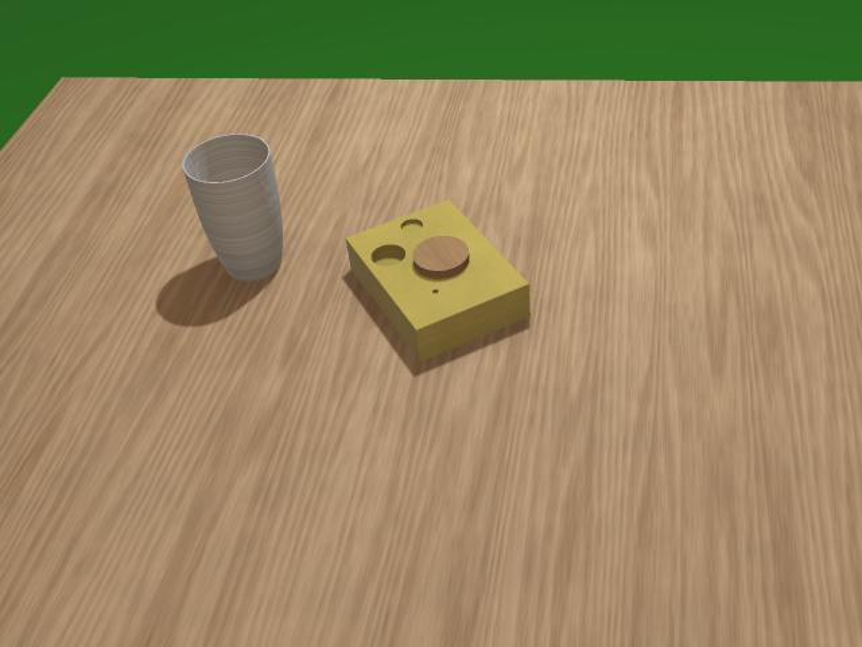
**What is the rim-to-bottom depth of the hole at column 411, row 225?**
5mm

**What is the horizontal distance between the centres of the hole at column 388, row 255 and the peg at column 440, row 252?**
48mm

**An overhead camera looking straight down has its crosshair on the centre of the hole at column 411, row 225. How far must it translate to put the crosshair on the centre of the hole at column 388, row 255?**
45mm

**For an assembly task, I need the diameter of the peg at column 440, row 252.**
48mm

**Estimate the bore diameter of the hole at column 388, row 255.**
30mm

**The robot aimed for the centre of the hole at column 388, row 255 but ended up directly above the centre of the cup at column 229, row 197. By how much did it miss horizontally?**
140mm

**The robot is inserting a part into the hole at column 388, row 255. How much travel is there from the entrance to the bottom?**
12mm

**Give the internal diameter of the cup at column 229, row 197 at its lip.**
73mm

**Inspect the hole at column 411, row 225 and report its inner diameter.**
20mm

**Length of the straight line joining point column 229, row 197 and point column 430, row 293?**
188mm

